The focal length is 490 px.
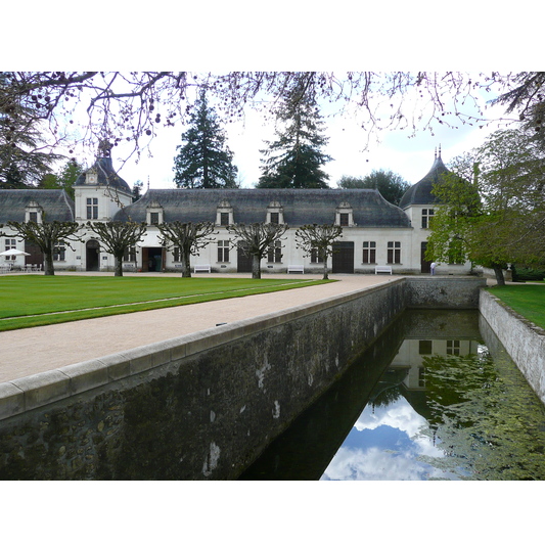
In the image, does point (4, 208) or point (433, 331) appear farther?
point (4, 208)

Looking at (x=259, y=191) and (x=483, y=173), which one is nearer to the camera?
(x=483, y=173)

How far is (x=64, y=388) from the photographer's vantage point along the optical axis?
4.01 metres

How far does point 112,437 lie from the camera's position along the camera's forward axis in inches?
180

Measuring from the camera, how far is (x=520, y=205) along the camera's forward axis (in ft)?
48.6

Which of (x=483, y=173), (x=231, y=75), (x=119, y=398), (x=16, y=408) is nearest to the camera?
(x=16, y=408)

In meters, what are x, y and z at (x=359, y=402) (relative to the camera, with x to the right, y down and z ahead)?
(1.96, 2.93, 11.07)

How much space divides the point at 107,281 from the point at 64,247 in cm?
1782

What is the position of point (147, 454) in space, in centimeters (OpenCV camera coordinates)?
(-126, 184, 497)

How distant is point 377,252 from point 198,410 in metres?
32.1

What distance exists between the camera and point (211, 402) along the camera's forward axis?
6.08 metres

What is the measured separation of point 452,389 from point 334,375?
2822 millimetres

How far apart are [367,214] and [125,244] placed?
59.3 ft

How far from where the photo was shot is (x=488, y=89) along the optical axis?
649 cm

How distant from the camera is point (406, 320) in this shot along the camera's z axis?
23443mm

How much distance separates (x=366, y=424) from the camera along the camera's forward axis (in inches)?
387

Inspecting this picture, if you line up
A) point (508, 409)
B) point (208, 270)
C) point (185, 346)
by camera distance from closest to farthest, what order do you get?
point (185, 346) → point (508, 409) → point (208, 270)

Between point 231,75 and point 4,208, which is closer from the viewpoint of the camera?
point 231,75

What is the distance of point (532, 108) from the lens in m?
7.92

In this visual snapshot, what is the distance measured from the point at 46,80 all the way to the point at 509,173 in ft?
42.3

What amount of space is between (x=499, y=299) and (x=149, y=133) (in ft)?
55.4

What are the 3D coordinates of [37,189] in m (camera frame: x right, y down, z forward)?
(-19.89, -7.00, 41.88)

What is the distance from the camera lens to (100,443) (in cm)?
443
